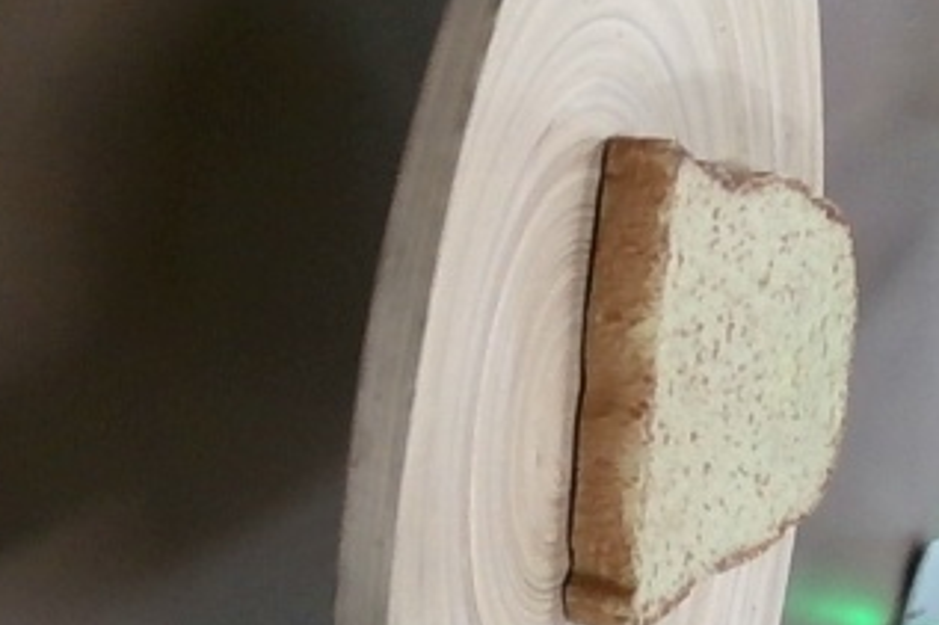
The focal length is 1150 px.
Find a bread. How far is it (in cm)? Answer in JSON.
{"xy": [721, 279], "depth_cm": 26.8}
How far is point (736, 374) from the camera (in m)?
0.284
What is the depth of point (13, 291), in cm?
21.1
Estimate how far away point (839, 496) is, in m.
0.790
